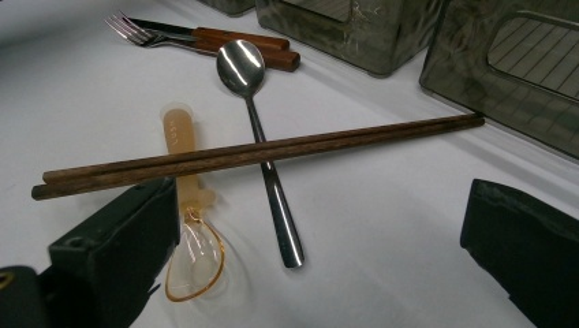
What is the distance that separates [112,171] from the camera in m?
0.148

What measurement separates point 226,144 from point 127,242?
5.03 inches

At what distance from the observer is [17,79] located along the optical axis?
0.265m

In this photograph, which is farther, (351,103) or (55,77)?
(55,77)

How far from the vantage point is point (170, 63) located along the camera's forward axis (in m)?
0.259

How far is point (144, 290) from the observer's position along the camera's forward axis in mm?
71

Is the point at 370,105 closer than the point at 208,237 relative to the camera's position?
No

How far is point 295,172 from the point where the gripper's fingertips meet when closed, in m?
0.057

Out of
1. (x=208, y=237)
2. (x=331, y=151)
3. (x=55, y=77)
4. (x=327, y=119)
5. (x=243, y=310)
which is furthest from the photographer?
(x=55, y=77)

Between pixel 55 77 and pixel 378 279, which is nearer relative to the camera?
pixel 378 279

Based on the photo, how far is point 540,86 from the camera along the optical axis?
0.151m

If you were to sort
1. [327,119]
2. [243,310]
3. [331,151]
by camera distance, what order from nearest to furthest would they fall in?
1. [243,310]
2. [331,151]
3. [327,119]

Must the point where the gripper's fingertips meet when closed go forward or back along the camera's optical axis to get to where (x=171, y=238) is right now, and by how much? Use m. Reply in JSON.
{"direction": "back", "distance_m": 0.030}

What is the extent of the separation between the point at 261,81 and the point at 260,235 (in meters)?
0.125

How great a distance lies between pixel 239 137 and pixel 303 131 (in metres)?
0.041

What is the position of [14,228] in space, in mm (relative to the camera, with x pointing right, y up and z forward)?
(-150, -35, 161)

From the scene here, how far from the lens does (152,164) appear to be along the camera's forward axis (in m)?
0.150

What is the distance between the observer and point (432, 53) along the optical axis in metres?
0.183

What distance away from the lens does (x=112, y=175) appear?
0.147 m

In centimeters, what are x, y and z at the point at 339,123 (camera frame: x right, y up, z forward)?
(3.2, 2.6, 19.1)

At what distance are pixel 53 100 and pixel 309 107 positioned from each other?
0.208m

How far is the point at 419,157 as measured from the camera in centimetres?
16.8

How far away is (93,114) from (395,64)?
227 millimetres

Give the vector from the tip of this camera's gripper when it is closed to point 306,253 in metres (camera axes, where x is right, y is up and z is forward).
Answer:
(-0.001, -0.035, 0.026)

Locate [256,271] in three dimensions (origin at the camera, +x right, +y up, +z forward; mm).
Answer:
(-15, -49, 135)

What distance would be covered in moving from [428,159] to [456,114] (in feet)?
0.149

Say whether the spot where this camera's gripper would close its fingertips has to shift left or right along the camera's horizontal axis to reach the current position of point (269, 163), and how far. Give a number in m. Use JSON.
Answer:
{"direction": "left", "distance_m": 0.020}
